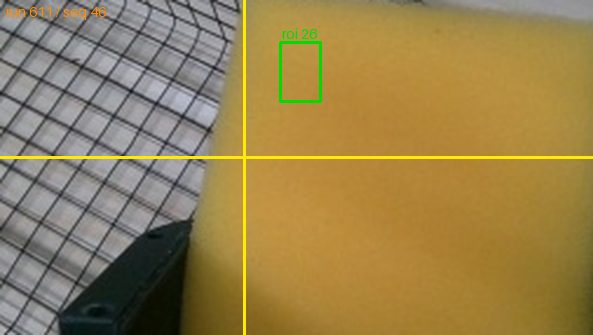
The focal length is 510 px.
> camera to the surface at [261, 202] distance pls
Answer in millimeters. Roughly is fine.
about 85 mm
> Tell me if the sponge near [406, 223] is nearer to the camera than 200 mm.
yes
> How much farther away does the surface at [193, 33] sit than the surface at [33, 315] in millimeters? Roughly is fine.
about 39 mm
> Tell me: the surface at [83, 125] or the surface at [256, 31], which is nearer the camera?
the surface at [256, 31]
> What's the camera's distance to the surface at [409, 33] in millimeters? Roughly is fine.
about 88 mm
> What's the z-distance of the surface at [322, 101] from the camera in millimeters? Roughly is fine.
about 88 mm
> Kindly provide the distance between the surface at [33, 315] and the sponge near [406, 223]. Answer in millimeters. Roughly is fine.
about 174 mm
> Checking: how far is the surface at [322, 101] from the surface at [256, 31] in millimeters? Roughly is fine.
about 18 mm
